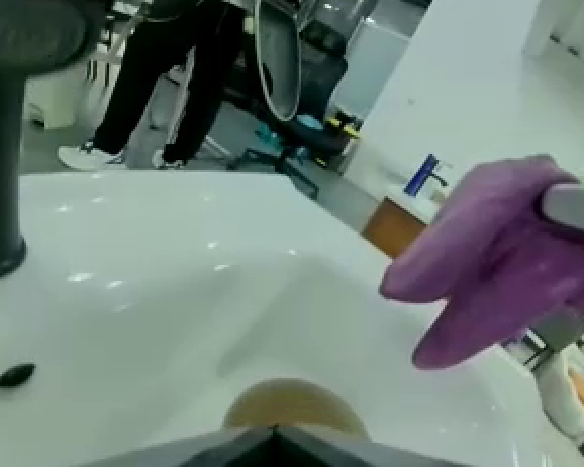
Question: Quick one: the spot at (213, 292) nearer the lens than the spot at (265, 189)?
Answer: Yes

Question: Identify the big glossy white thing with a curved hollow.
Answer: It is a sink basin.

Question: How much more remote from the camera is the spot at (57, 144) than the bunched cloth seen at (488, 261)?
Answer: 37.0 inches

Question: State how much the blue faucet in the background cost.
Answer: Can't tell from the photo.

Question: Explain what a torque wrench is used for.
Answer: It tightens bolts or nuts to a set torque.

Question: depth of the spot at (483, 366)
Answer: 10.1 inches

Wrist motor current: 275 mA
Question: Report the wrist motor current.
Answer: The wrist motor current is 275 mA.

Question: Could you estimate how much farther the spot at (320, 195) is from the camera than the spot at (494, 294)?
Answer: 85.9 inches

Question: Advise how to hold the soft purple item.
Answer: Grip it firmly but gently.

